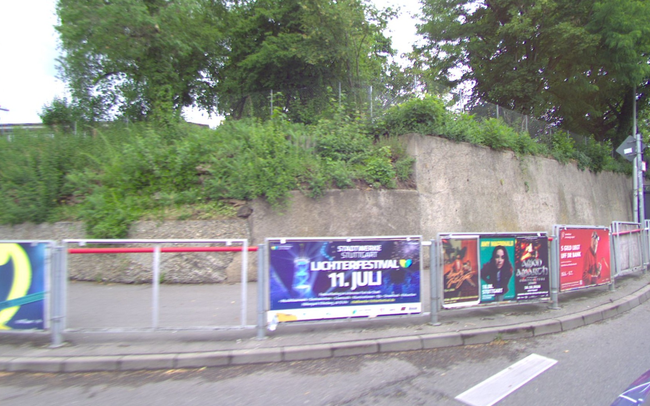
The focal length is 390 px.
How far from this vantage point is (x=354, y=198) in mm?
8480

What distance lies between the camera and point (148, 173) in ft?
28.3

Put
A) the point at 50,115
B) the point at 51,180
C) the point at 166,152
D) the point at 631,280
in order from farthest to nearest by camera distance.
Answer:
the point at 50,115 → the point at 51,180 → the point at 166,152 → the point at 631,280

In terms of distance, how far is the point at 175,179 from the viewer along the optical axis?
8477 mm

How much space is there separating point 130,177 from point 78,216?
136cm

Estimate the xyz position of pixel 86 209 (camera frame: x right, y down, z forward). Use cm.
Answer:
(-537, 14, 869)

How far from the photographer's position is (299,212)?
797cm

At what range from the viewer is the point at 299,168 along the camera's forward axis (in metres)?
8.30

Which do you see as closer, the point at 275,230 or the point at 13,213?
the point at 275,230

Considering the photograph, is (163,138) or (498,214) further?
(498,214)

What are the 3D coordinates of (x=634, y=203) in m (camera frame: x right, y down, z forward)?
(18.43, 0.01, 23.30)

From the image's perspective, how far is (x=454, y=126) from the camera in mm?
11346

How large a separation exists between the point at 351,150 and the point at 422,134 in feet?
7.13

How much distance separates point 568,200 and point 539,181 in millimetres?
2672

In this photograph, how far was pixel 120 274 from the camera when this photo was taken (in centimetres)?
767

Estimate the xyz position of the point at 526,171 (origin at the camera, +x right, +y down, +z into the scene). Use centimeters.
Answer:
(702, -105, 1359)

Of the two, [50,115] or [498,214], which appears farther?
[50,115]

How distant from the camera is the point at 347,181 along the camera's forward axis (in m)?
8.49

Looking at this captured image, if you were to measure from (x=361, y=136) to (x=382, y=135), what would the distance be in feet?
4.52

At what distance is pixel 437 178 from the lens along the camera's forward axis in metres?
10.3

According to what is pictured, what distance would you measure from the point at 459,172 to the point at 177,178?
7.49 meters

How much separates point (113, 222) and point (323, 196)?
4.22 m

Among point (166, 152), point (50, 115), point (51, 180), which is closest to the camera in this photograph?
point (166, 152)
